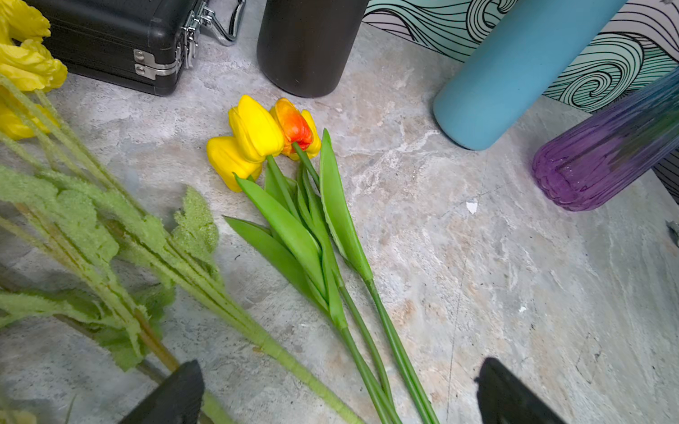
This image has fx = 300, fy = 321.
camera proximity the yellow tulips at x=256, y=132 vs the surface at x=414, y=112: the yellow tulips at x=256, y=132
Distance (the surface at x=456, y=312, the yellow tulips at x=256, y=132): 0.230 meters
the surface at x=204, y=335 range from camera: 0.203 meters
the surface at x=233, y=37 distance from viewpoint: 0.337 meters
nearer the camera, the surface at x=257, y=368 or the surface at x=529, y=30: the surface at x=257, y=368
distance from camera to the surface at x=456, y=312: 0.285 meters
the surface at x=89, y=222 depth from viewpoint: 0.162 meters
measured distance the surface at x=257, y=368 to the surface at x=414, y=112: 0.347 meters
